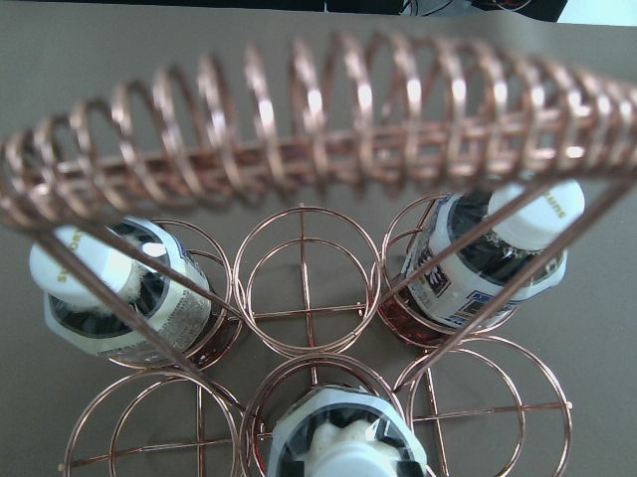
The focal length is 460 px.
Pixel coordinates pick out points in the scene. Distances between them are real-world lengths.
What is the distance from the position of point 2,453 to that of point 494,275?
36.1 centimetres

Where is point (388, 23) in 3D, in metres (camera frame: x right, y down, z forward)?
(0.072, -0.227, 0.481)

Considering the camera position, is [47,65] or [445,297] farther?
[47,65]

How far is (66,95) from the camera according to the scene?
440 millimetres

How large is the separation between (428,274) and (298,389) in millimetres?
167

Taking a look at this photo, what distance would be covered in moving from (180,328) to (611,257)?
0.364 m

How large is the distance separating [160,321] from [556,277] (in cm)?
17.3

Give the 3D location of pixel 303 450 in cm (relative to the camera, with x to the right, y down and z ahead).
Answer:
(-0.6, 8.0, 17.6)

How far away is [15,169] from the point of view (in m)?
0.089

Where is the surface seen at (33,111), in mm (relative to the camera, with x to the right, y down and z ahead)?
(-268, -122, 433)

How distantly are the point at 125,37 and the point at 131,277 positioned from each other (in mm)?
380

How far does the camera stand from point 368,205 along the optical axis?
408mm

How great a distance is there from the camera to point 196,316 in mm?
235

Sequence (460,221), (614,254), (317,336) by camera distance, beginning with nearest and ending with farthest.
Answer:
(460,221) < (317,336) < (614,254)

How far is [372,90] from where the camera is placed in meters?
0.451

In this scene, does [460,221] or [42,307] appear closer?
[460,221]

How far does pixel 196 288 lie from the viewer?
0.666 feet

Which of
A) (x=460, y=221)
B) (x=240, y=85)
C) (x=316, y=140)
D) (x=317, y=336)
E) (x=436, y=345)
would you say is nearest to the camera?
(x=316, y=140)

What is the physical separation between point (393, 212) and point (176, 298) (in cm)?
24.7

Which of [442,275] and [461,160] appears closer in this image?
[461,160]

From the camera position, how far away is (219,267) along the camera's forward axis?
1.262 feet

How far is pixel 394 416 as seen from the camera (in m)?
0.185

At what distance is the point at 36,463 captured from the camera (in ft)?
1.086
